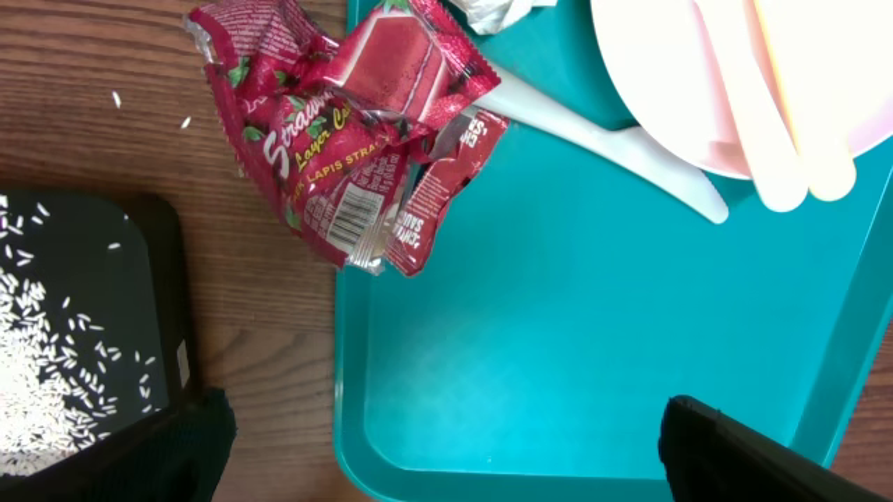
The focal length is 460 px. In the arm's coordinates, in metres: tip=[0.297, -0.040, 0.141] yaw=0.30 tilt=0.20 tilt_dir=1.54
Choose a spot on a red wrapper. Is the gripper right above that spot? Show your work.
Red wrapper: at (408, 67)
Where the gripper would land: (429, 249)
Gap right in the image ≈ -0.009 m
Gap up in the image ≈ 0.080 m
Image right, in the arm's axes = (cos(yaw), sin(yaw)) = (cos(0.30), sin(0.30)) = (0.955, 0.296)
Image up, in the arm's axes = (-sin(yaw), cos(yaw)) = (-0.296, 0.955)
Move = gap right × image right + gap up × image up = -0.009 × (0.955, 0.296) + 0.080 × (-0.296, 0.955) = (-0.032, 0.074) m
New position = tip + move = (0.297, -0.040) + (-0.032, 0.074) = (0.265, 0.034) m
Distance to move = √((-0.032)² + 0.074²) = 0.081 m
Lined up (within 0.02 m)? 0.081 ≥ 0.02, so no
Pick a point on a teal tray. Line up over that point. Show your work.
Teal tray: at (593, 306)
Where the gripper would land: (429, 249)
Gap right in the image ≈ 0.092 m
Gap up in the image ≈ -0.038 m
Image right, in the arm's axes = (cos(yaw), sin(yaw)) = (cos(0.30), sin(0.30)) = (0.955, 0.296)
Image up, in the arm's axes = (-sin(yaw), cos(yaw)) = (-0.296, 0.955)
Move = gap right × image right + gap up × image up = 0.092 × (0.955, 0.296) + (-0.038) × (-0.296, 0.955) = (0.099, -0.009) m
New position = tip + move = (0.297, -0.040) + (0.099, -0.009) = (0.396, -0.049) m
Distance to move = √(0.099² + (-0.009)²) = 0.099 m
Lined up to begin with (within 0.02 m)? 0.099 ≥ 0.02, so no
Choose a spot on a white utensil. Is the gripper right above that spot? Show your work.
White utensil: at (770, 152)
Where the gripper would land: (429, 249)
Gap right in the image ≈ 0.153 m
Gap up in the image ≈ 0.048 m
Image right, in the arm's axes = (cos(yaw), sin(yaw)) = (cos(0.30), sin(0.30)) = (0.955, 0.296)
Image up, in the arm's axes = (-sin(yaw), cos(yaw)) = (-0.296, 0.955)
Move = gap right × image right + gap up × image up = 0.153 × (0.955, 0.296) + 0.048 × (-0.296, 0.955) = (0.132, 0.091) m
New position = tip + move = (0.297, -0.040) + (0.132, 0.091) = (0.429, 0.051) m
Distance to move = √(0.132² + 0.091²) = 0.160 m
Lined up (within 0.02 m)? 0.160 ≥ 0.02, so no
